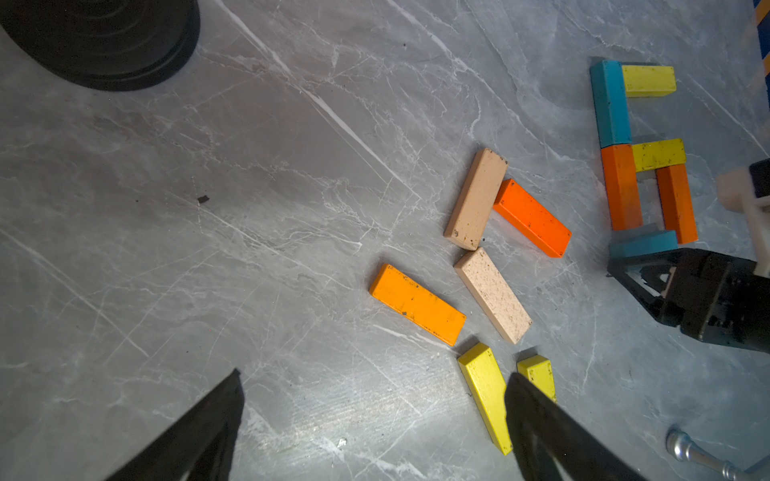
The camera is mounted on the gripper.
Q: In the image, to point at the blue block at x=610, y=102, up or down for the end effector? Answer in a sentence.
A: To be aimed dead at the blue block at x=610, y=102, I should move in my camera view up.
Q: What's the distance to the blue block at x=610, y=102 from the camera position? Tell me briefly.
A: The blue block at x=610, y=102 sits 0.301 meters from the camera.
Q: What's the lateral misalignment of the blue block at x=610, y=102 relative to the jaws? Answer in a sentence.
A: Lining my fingers up with the blue block at x=610, y=102 takes a sideways move of 0.263 meters right.
